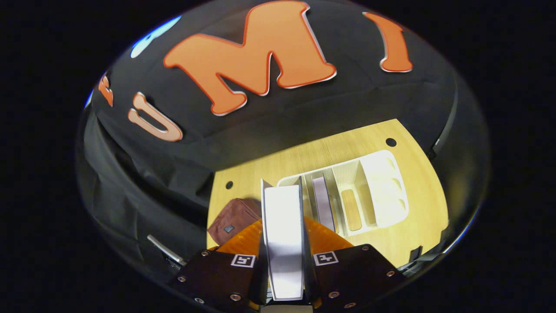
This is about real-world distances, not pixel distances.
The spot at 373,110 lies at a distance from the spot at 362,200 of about 41.2 cm.
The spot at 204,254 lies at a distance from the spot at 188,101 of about 44.2 cm.
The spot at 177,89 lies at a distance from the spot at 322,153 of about 64.2 cm.
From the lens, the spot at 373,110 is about 44.3 cm away.
